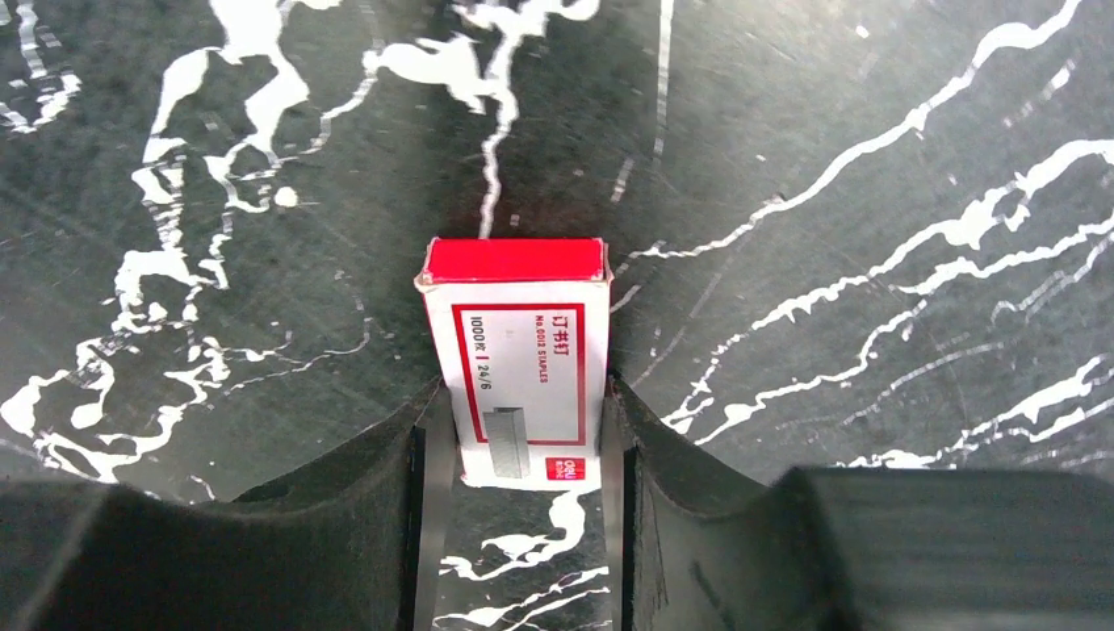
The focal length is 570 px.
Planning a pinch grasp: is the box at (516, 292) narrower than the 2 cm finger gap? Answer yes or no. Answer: no
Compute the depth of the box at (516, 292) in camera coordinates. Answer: From where the picture was taken, the box at (516, 292) is about 112 mm away.
